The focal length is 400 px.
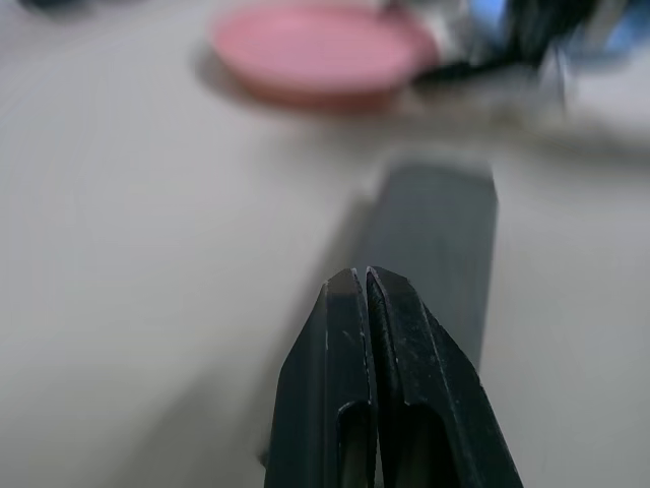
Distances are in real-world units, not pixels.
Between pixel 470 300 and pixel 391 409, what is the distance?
118mm

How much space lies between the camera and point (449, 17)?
449mm

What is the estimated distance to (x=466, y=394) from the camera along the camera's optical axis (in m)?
0.060

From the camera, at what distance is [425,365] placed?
6.3 centimetres

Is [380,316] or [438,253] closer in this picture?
[380,316]

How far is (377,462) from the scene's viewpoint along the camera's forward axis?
64 mm

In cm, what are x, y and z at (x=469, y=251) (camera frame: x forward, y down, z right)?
(18.5, 0.2, 6.7)

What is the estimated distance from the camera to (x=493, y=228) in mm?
203

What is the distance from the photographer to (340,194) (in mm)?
227

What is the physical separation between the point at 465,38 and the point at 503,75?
0.174 m

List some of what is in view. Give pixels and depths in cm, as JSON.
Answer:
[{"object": "case", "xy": [437, 245], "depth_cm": 18.4}]

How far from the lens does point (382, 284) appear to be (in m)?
0.080

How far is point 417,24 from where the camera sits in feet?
1.189

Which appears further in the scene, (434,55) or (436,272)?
(434,55)

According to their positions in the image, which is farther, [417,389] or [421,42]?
[421,42]

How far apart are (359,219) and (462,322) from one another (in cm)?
7.9

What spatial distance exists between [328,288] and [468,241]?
128 millimetres

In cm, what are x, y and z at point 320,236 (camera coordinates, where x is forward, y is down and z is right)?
(20.6, -0.5, -0.2)
